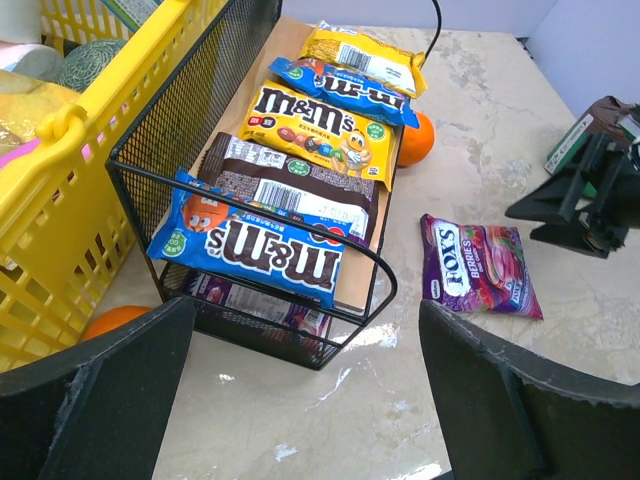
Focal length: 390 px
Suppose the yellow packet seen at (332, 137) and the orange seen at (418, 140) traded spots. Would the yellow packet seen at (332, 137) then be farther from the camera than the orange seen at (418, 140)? yes
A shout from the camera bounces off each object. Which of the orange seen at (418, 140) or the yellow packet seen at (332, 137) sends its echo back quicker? the yellow packet
